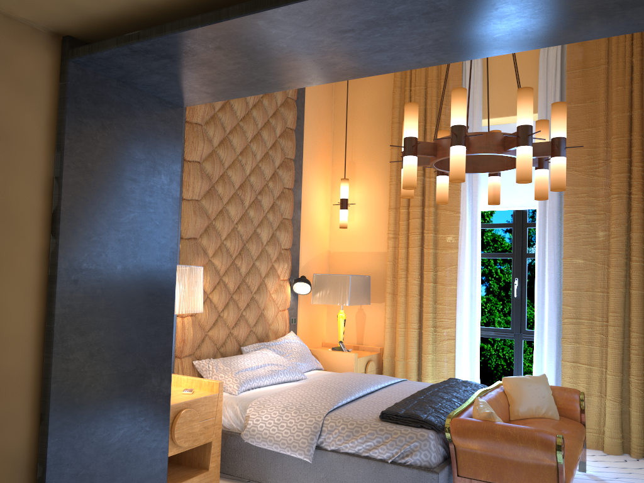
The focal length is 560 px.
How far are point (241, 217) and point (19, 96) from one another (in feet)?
9.61

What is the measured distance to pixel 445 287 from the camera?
17.8 ft

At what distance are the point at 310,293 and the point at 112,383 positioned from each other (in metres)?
3.83

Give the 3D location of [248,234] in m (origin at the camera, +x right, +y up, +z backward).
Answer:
(-0.63, 0.16, -4.80)

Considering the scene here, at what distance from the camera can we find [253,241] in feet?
16.0

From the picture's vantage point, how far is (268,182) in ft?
16.7

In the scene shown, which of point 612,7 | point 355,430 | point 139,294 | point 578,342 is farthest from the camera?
point 578,342

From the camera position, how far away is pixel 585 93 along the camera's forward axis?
194 inches

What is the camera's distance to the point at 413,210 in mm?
5558

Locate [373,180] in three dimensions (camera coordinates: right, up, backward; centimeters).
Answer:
(56, 79, -604)

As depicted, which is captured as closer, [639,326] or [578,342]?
[639,326]

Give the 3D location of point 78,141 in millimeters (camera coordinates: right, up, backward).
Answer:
(-876, 400, -2004)

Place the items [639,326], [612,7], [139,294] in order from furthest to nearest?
[639,326], [139,294], [612,7]

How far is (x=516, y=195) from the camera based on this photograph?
5.51 metres

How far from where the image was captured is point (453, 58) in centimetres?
184

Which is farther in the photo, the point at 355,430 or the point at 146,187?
the point at 355,430

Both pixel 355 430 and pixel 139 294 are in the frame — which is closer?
pixel 139 294

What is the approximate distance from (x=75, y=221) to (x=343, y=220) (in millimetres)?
4086

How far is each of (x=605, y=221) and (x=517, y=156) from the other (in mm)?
2152

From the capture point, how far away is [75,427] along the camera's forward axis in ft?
6.55

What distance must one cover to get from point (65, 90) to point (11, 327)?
83cm

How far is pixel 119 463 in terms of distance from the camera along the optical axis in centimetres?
217

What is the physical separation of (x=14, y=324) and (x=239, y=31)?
120 centimetres
